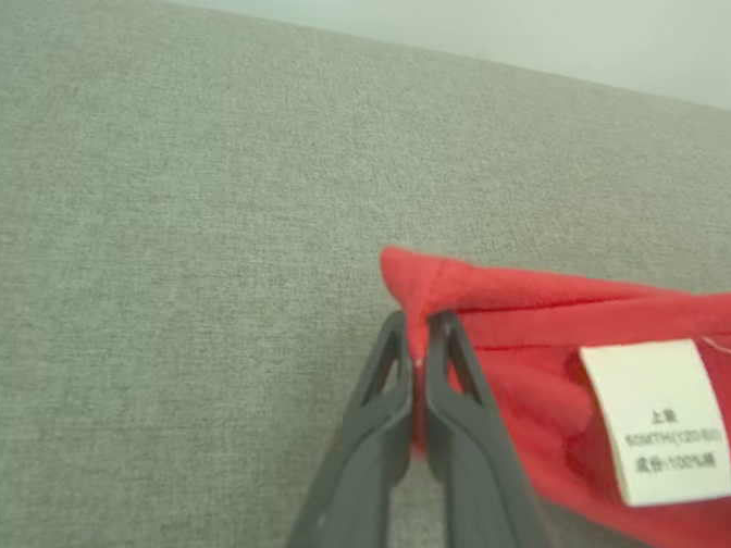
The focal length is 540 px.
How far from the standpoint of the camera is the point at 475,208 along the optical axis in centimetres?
21.3

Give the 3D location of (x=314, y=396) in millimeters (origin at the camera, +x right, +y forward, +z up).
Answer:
(-14, 148, -34)

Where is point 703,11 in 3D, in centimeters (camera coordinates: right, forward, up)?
(32.2, 47.8, 25.2)

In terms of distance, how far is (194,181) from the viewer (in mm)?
192

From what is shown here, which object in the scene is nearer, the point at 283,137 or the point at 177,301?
the point at 177,301

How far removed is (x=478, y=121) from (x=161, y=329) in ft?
0.60

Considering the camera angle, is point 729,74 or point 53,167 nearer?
point 53,167

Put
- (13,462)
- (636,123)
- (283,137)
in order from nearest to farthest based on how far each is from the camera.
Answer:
(13,462)
(283,137)
(636,123)

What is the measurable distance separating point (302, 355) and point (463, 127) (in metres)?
0.15

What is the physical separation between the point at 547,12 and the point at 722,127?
0.656 feet

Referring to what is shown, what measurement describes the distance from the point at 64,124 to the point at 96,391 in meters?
0.11

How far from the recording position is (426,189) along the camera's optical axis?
214 mm

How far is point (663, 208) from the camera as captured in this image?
0.24 metres

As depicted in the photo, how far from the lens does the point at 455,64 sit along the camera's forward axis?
0.31m

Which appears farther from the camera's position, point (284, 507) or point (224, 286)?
point (224, 286)

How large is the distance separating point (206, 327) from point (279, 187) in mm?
65

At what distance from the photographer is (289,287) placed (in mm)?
169

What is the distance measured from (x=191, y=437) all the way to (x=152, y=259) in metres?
0.06

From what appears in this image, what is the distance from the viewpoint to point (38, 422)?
0.432 ft

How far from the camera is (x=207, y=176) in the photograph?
0.20 metres

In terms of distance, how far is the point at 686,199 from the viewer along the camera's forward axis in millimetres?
256

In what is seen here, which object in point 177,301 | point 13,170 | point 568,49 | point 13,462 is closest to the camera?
point 13,462

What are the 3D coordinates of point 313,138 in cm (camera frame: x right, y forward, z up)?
(-2.2, 22.2, 5.6)
